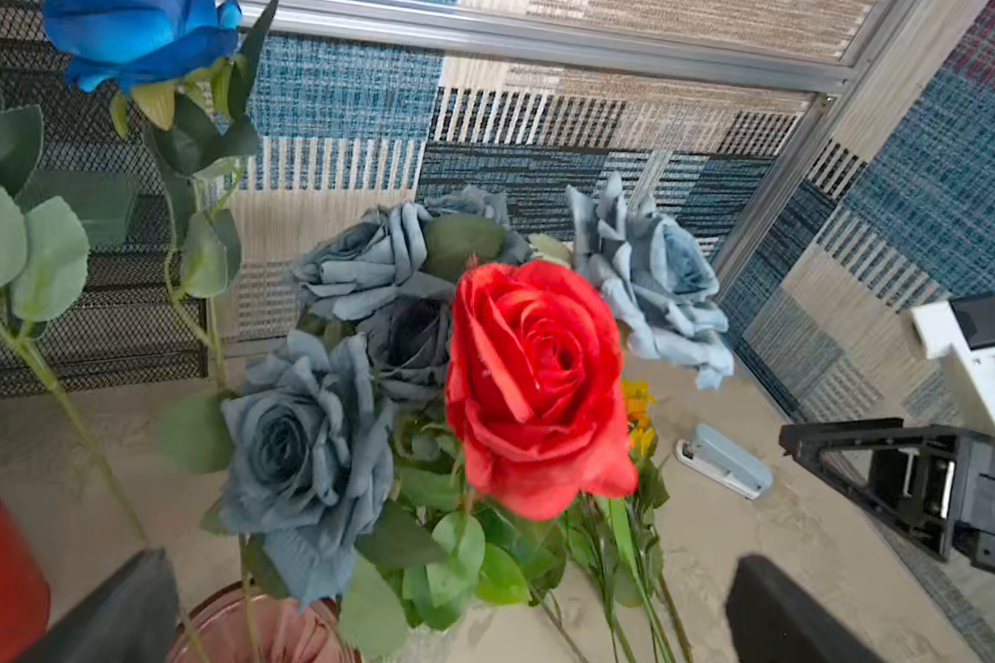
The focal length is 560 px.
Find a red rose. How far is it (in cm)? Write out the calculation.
Location: (535, 412)
Edge pixels: (446, 400), (620, 379)
Apparent size = sqrt((620 - 446)**2 + (400 - 379)**2) = 175 px
Physical size ~ 6.1 cm
Depth = focal length * physical size / apparent size = 560 * 6.1 / 175 = 19.5 cm
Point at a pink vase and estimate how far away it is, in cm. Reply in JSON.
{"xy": [309, 660], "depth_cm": 29.2}
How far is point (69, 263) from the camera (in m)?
0.21
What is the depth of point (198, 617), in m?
0.27
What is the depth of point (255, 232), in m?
0.59
